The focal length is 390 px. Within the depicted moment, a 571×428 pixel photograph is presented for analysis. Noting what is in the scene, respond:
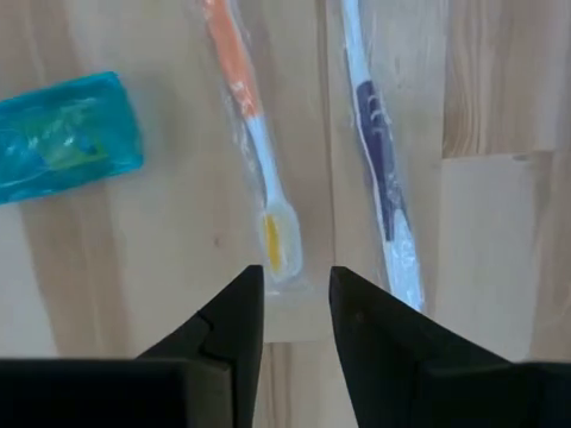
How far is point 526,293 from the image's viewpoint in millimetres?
175

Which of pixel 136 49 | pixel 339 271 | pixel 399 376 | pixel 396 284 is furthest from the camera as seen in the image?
pixel 396 284

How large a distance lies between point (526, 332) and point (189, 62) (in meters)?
0.19

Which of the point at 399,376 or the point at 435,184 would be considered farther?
the point at 435,184

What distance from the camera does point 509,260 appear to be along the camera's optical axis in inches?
6.69

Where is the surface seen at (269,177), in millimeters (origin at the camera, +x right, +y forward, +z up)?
(-7, 157, 15)

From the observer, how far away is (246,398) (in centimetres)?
7.2

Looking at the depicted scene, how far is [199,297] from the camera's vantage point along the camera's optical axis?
17.1cm

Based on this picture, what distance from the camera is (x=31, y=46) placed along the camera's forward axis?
0.461 ft

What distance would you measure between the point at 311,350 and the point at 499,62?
141 mm

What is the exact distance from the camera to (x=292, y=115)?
15.1 centimetres

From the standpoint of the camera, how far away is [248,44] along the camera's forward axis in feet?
0.47

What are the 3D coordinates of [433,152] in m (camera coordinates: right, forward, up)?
(0.058, 0.156, 0.024)

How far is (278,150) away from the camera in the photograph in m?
0.15

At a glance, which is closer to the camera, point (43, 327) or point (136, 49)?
point (136, 49)

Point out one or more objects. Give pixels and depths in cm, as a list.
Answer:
- teal bottle (36, 136): 13.3 cm
- orange wrapped toothbrush (259, 142): 15.3 cm

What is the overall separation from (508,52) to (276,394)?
0.17m

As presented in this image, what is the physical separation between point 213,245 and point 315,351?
0.227 ft
